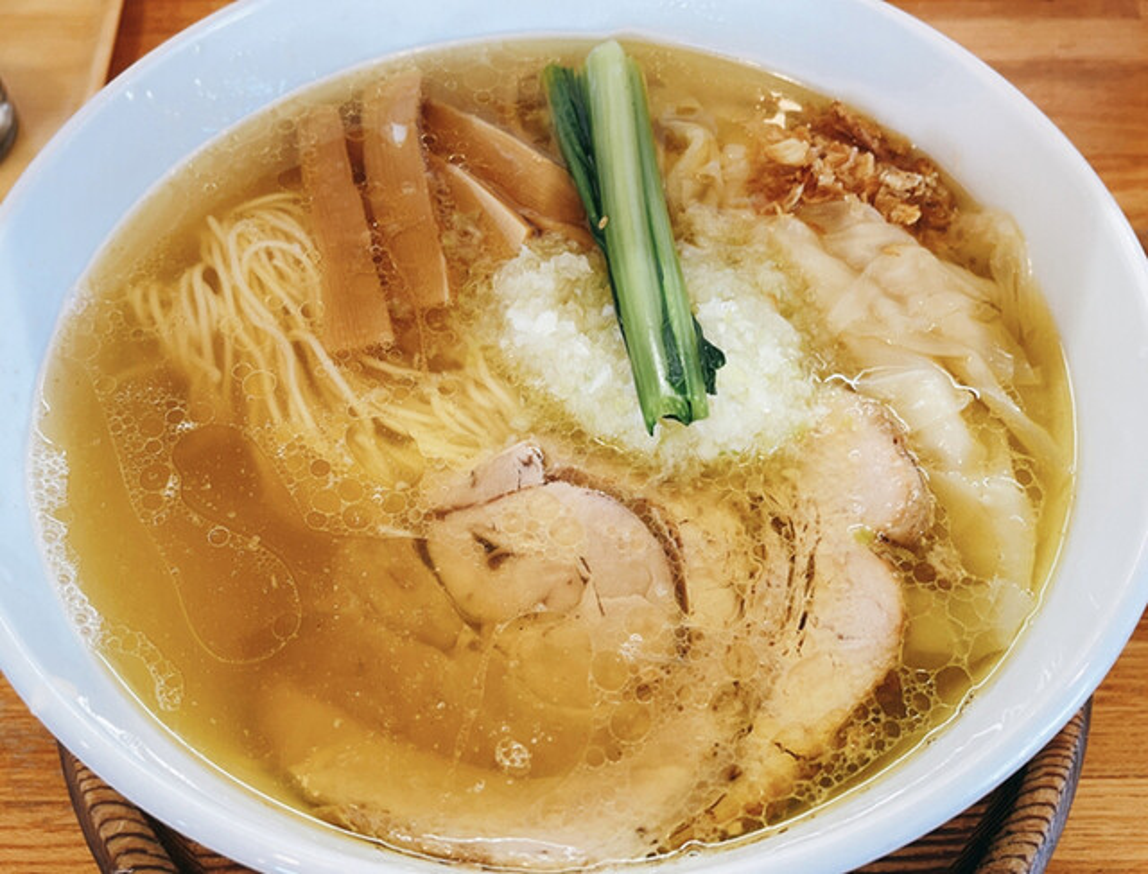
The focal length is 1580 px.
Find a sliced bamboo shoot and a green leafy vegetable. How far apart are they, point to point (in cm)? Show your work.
Sliced bamboo shoot: at (341, 237), depth ≈ 29.1 cm
Green leafy vegetable: at (632, 228), depth ≈ 28.3 cm
Offset in the image plane ≈ 5.3 cm
Depth offset = 29.1 − 28.3 = 0.8 cm
Total distance = √(offset in the image plane² + depth offset²) = √(5.3² + 0.8²) = 5.4 cm
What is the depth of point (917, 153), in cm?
30.5
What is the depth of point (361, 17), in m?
0.307
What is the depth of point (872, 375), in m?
0.279
